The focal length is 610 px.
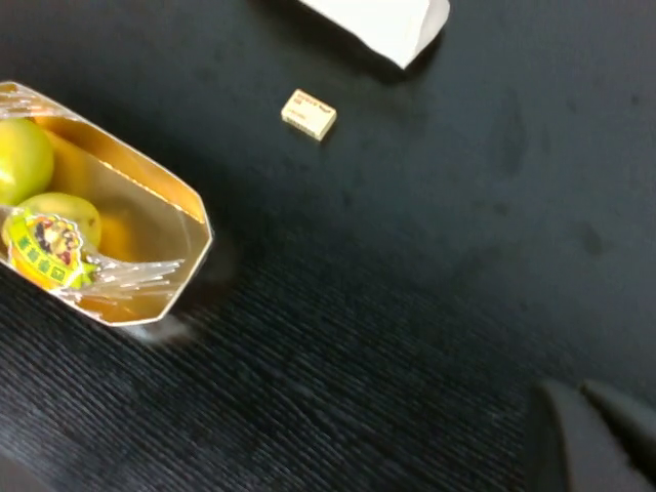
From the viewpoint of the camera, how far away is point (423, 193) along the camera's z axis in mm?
405

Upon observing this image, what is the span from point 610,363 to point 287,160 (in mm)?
238

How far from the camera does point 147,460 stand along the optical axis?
0.36m

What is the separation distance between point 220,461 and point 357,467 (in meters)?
0.08

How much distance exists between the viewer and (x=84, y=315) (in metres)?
0.38

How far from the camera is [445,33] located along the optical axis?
432mm

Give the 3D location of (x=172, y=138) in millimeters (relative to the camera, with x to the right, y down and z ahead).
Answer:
(-98, -76, 413)

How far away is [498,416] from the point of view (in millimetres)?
371

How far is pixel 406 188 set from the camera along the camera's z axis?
1.330ft

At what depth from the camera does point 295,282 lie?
389mm

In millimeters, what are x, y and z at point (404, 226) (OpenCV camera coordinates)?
(55, -17, 399)

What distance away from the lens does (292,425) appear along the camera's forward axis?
0.37m

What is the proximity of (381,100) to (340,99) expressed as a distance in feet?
0.09

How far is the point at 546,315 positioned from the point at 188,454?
233mm
